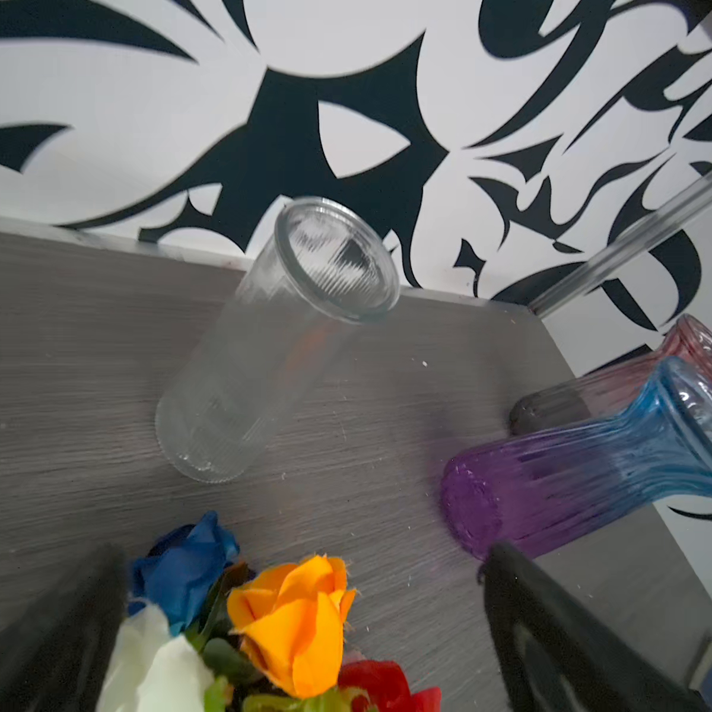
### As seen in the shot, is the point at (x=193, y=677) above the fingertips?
nope

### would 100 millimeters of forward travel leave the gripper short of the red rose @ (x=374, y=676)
nope

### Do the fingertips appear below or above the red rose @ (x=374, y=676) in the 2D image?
above

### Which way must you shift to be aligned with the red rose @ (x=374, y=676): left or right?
right

